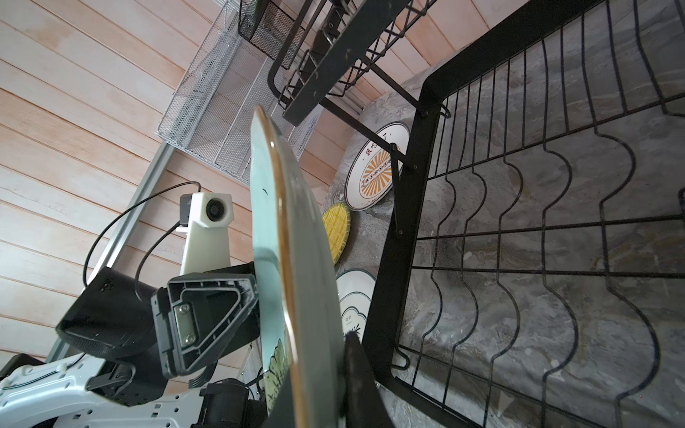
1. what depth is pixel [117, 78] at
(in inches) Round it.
The distance from the camera to pixel [117, 78] is 23 inches.
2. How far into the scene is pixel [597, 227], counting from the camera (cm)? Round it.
Measured from the camera, pixel [597, 227] is 20 centimeters away.
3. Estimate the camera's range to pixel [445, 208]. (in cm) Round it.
The camera sees pixel [445, 208] at a depth of 34 centimeters.
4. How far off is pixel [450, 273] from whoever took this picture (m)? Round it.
In this image, the depth of pixel [450, 273] is roughly 0.29 meters.
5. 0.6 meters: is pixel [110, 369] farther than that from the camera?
no
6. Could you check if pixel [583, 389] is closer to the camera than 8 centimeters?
no
